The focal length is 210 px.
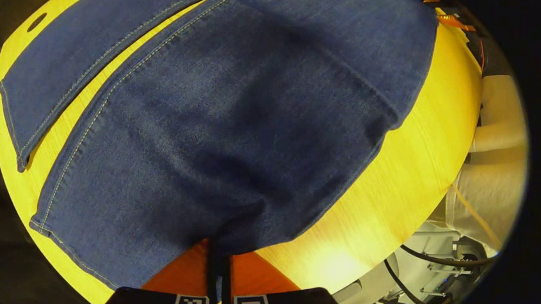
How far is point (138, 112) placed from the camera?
4.63 inches

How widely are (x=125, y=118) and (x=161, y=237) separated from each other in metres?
0.102

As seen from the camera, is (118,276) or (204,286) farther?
(118,276)

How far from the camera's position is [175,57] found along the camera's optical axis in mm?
121

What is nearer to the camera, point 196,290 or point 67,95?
point 196,290

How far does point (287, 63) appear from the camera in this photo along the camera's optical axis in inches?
5.15

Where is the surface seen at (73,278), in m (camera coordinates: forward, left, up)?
(0.105, 0.212, -0.172)

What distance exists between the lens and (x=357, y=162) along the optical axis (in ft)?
0.439

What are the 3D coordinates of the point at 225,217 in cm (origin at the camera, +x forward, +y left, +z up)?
(12.5, 2.8, -4.9)

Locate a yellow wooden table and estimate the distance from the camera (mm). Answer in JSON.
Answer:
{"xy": [388, 193], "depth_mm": 141}

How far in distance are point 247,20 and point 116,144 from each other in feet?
0.483

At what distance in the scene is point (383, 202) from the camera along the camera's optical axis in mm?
141

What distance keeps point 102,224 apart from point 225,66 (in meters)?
0.168

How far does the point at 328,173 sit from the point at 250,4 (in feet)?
0.530

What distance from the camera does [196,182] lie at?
0.401 feet

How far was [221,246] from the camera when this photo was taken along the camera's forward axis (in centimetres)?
11.8

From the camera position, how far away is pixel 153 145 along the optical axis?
0.389ft
